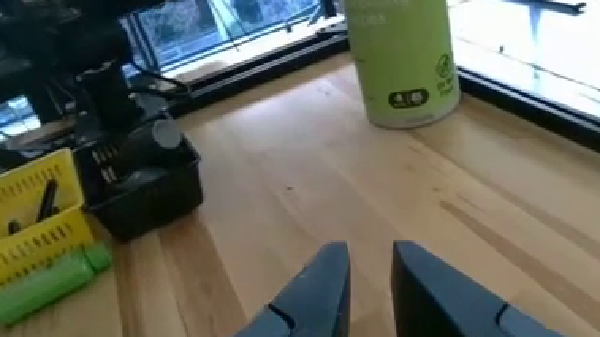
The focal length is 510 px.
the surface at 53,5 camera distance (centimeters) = 48.0
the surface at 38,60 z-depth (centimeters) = 99.9
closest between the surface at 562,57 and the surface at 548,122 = surface at 548,122
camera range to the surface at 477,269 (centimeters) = 34.9
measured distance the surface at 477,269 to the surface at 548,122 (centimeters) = 19.6
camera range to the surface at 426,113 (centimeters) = 52.4
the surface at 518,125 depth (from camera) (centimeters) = 48.8
